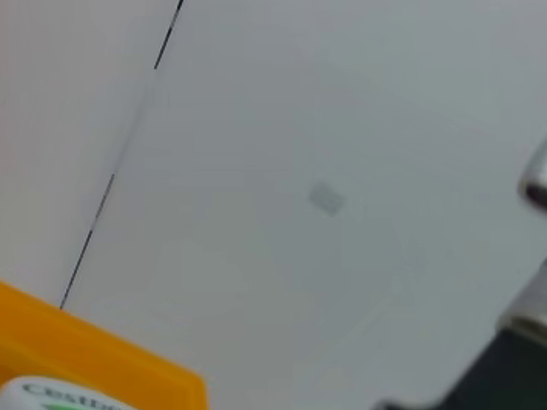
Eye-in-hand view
depth of the point at (x=96, y=119)
Report lengths in cm.
Answer:
82.5
For this image, determine the depth of the point at (x=338, y=131). Report lengths in cm.
Answer:
85.7
Distance of the point at (x=307, y=407) from the lens in cm?
Answer:
83.7
What is the direct line distance between the point at (x=85, y=185) and the point at (x=444, y=379) in cm?
Answer:
36.1
Please report the distance between the lens and the point at (x=466, y=194). Report lengths in cm.
Answer:
83.2
Distance, the point at (x=96, y=119) to the point at (x=466, y=194) in cm?
Answer:
32.7
What depth would a depth sensor at the camera report for the point at (x=85, y=185) in cm?
Answer:
85.0
